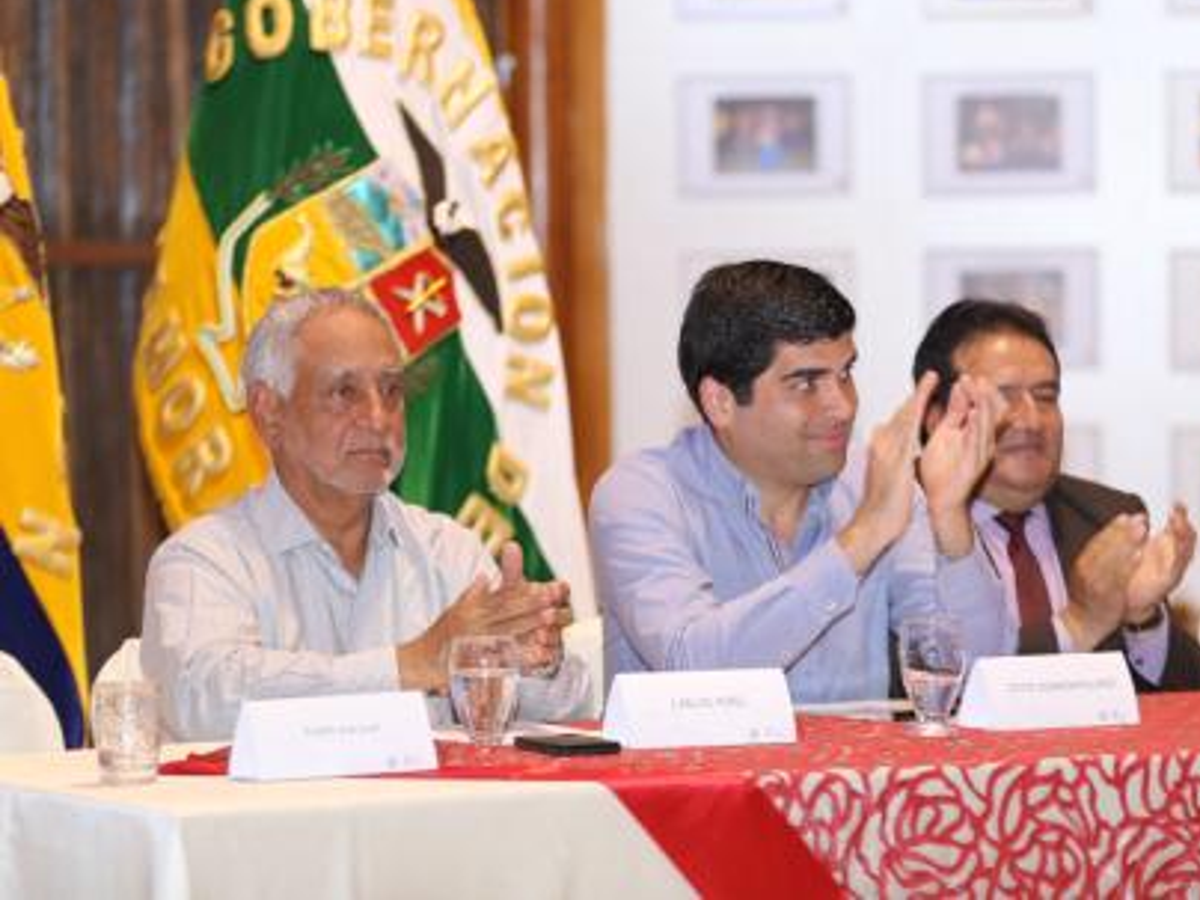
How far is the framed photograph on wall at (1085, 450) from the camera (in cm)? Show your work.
Edges: (1083, 421), (1083, 476)
True span: about 10.7 cm
Span in pixels = 476 - 421 = 55 px
Focal length: about 4290 px
Distance = focal length * true span / span in pixels = 4290 * 10.7 / 55 = 834.6 cm
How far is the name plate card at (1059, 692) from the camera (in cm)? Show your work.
Edges: (959, 703), (1138, 695)
True span: about 18.6 cm
Span in pixels = sqrt((1138 - 959)^2 + (703 - 695)^2) = 179 px
Distance = focal length * true span / span in pixels = 4290 * 18.6 / 179 = 445.8 cm
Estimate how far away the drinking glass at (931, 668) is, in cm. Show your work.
Edges: (925, 615), (941, 735)
True span: about 12.2 cm
Span in pixels = sqrt((941 - 925)^2 + (735 - 615)^2) = 121 px
Distance = focal length * true span / span in pixels = 4290 * 12.2 / 121 = 432.5 cm
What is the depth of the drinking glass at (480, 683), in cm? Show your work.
Edges: (484, 634), (484, 744)
True span: about 10.5 cm
Span in pixels = 744 - 634 = 110 px
Distance = focal length * true span / span in pixels = 4290 * 10.5 / 110 = 409.5 cm
